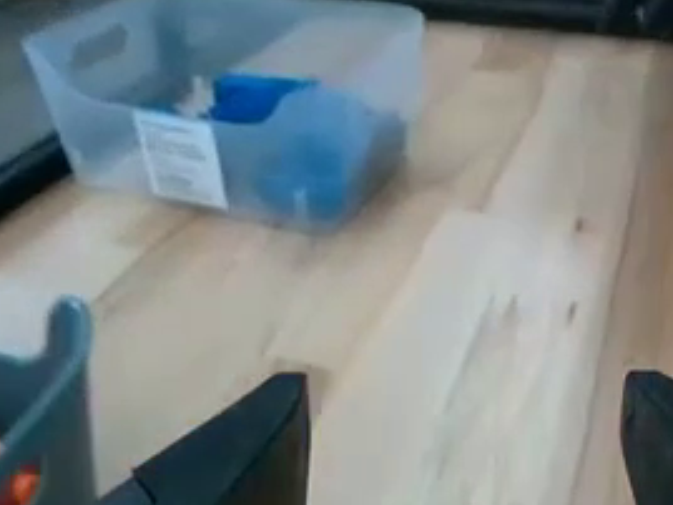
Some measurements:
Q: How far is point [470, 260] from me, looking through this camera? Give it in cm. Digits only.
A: 40.1
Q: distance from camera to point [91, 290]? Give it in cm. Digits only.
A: 39.6
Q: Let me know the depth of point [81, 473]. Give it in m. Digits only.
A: 0.245
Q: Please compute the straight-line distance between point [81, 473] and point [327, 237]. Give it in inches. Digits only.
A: 8.2
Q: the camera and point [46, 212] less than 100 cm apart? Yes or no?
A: Yes.
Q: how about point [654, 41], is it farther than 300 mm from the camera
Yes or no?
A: Yes.
